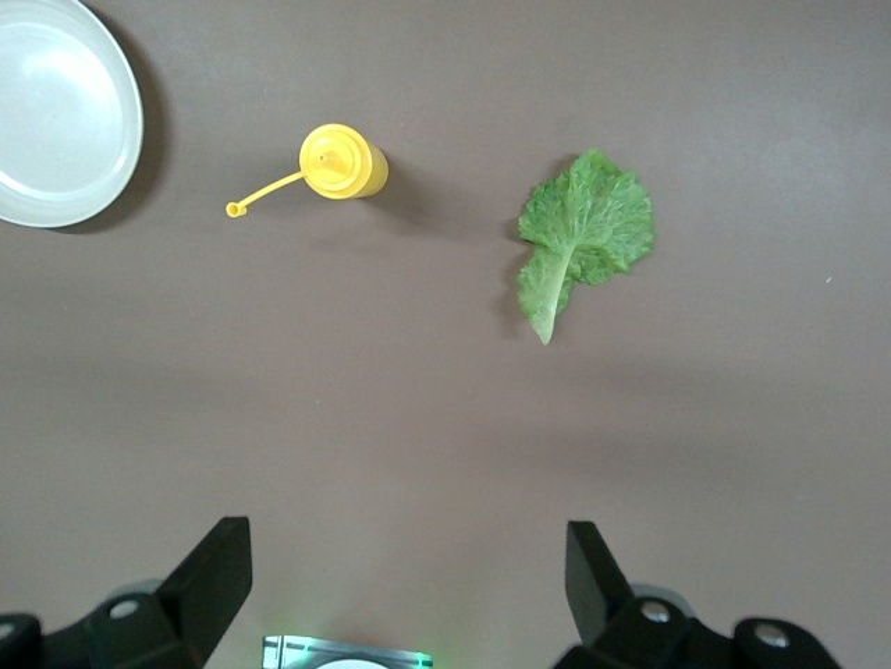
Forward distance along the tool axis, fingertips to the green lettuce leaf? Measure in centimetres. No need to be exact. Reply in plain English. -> Looks like 34 centimetres.
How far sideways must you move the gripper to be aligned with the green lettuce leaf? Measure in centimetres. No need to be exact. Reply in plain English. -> About 14 centimetres to the right.
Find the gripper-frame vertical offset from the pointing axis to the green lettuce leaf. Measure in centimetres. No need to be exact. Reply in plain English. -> Around 13 centimetres up, I think.
